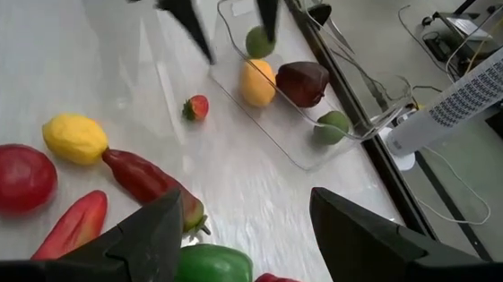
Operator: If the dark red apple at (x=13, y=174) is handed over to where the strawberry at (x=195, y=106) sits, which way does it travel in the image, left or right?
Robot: right
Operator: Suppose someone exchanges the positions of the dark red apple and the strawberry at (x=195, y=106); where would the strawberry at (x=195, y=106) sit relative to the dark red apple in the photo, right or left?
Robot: left
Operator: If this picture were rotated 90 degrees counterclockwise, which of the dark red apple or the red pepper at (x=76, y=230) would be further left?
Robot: the dark red apple
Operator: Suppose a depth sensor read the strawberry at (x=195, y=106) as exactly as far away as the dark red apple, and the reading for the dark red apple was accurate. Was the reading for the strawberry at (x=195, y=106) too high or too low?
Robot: too low
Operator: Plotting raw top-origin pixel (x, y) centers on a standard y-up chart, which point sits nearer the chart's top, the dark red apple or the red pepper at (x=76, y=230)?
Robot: the red pepper
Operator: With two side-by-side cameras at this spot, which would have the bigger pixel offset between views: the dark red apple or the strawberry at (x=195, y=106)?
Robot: the dark red apple
